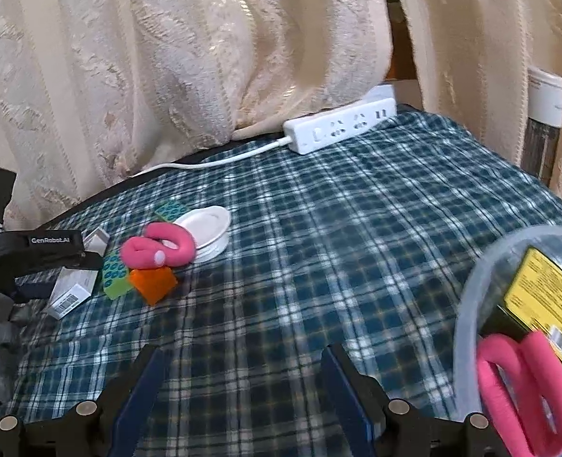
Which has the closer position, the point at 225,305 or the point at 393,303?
the point at 393,303

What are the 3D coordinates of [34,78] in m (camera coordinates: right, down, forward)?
(-0.391, -0.277, 0.315)

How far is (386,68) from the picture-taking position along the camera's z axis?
1.200 feet

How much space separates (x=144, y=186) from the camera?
0.45 m

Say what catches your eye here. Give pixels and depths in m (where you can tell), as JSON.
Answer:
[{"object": "clear bowl", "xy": [477, 279]}, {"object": "white power strip", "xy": [338, 125], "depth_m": 0.388}, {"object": "checked cloth", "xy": [290, 317], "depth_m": 0.186}, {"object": "orange block", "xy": [152, 283], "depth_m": 0.217}, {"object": "yellow-labelled pack", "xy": [549, 303]}]

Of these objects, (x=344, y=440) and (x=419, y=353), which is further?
(x=419, y=353)

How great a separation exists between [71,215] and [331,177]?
462 mm

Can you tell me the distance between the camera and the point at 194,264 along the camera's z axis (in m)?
0.25

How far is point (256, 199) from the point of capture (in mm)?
316

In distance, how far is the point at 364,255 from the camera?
21.7 cm

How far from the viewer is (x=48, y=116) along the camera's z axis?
0.37 m

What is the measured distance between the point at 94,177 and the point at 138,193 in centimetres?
12.5

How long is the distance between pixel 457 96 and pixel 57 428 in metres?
0.63

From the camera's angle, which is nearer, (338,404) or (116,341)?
(338,404)

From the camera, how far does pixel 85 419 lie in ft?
0.18

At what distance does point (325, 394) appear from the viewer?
14.0 centimetres

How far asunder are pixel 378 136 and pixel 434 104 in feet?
0.61

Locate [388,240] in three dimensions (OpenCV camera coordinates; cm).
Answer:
(8.5, 0.8, 22.3)
